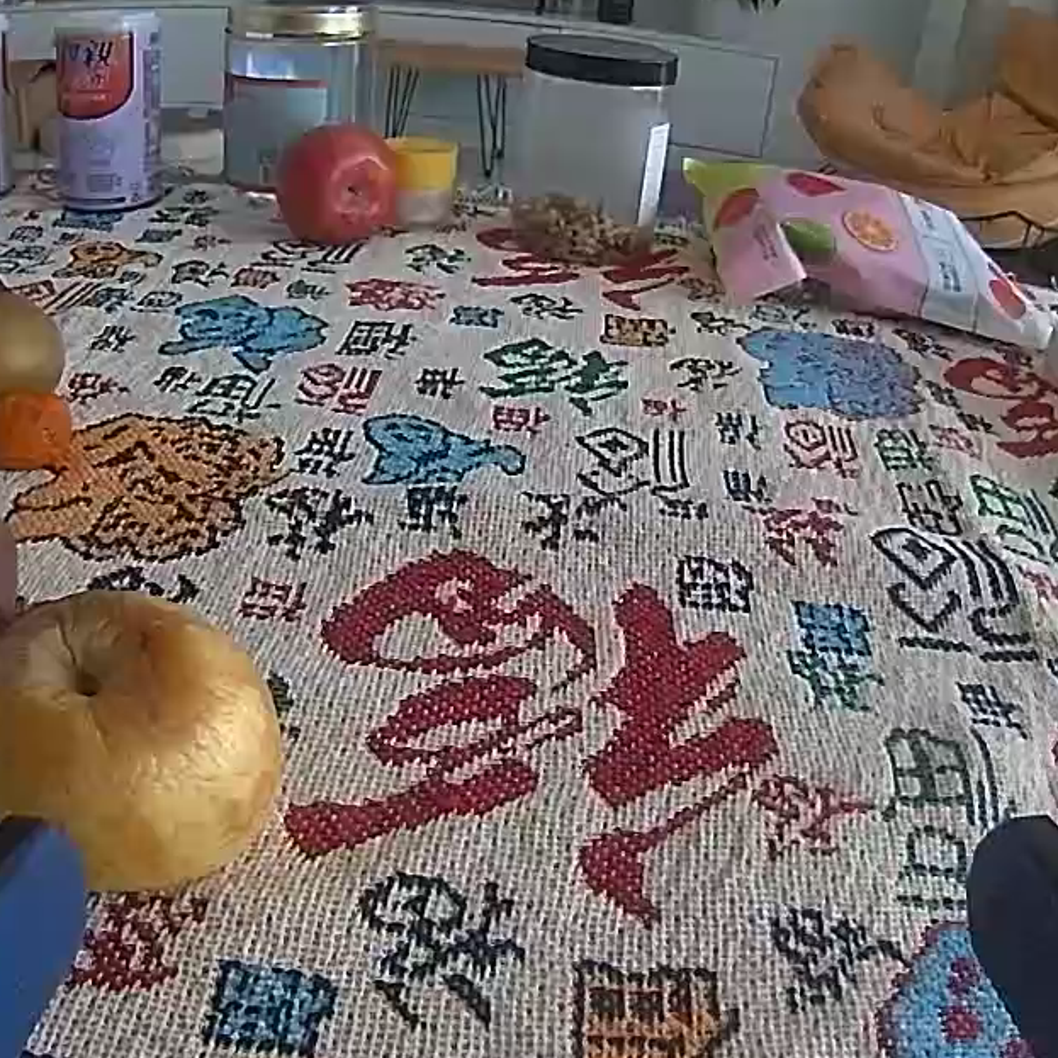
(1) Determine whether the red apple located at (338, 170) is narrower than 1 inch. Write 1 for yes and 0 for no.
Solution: 0
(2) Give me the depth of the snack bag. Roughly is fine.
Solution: 20 inches
